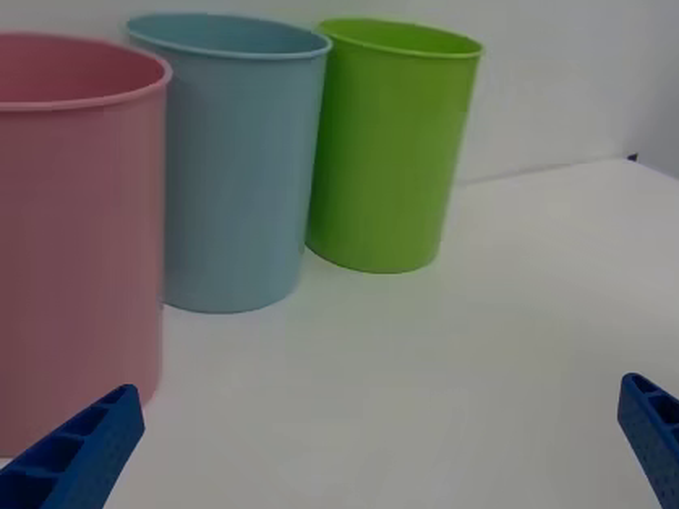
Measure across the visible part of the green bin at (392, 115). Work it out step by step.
Real size ≈ 26.0 cm
Opposite edges: (350, 268), (403, 24)
Apparent size = √((403 − 350)² + (268 − 24)²) = 250 px
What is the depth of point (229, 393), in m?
0.460
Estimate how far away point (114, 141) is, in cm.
32.7
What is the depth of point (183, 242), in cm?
50.8
